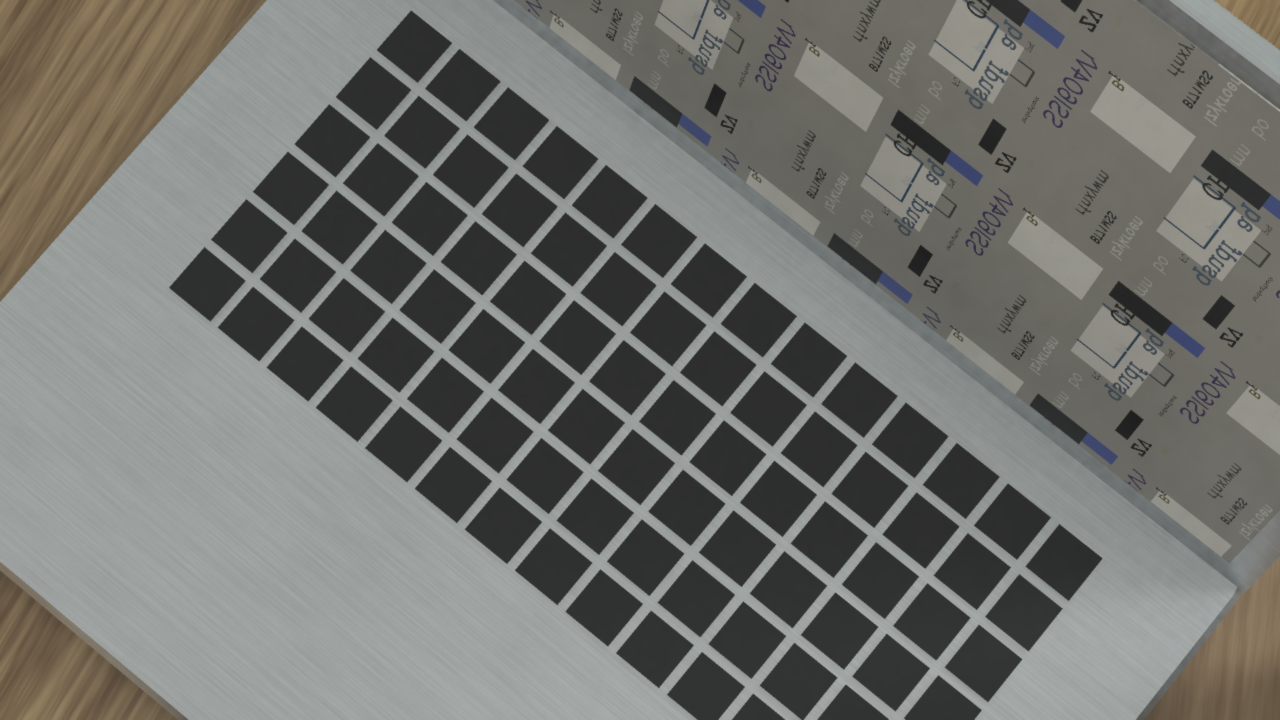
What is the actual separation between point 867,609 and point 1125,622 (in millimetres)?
75

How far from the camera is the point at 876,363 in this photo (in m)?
0.962

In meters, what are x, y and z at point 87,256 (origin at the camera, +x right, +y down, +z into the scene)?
(-0.164, -0.031, 0.968)

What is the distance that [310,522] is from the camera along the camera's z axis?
37.47 inches

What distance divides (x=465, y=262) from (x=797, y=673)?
0.156m

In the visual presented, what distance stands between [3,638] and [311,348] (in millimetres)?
124

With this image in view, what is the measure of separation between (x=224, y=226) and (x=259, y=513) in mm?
87

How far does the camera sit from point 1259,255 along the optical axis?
82.6 cm

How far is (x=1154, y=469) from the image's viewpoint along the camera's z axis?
3.055 ft

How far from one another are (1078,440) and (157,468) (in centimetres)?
26.9

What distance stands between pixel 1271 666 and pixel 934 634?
101 mm

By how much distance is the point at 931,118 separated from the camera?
2.880ft

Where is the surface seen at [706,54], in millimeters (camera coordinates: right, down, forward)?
(19, -87, 928)

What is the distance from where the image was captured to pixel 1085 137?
83.9cm

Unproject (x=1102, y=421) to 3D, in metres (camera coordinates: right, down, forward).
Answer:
(0.132, 0.018, 0.931)

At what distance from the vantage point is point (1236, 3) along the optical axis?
1.991 meters

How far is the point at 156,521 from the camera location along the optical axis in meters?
0.952

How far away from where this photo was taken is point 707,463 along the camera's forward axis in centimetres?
95.5
